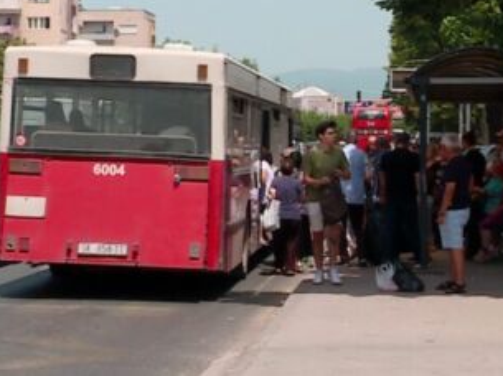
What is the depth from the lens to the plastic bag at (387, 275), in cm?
1328.9
